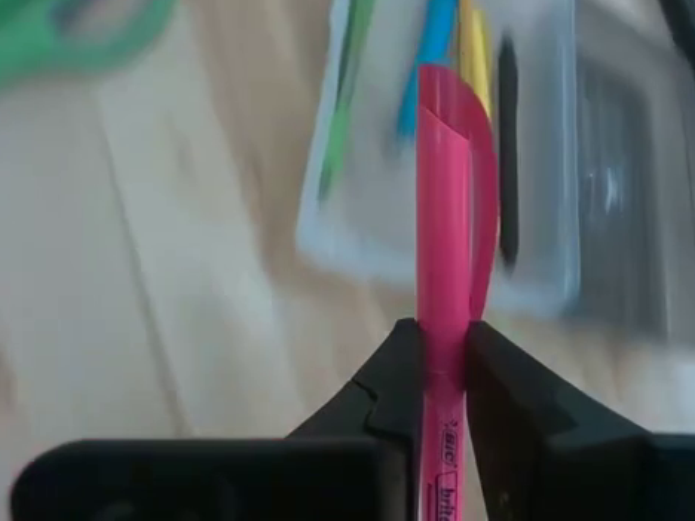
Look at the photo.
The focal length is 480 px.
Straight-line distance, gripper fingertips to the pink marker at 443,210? Around 31 millimetres
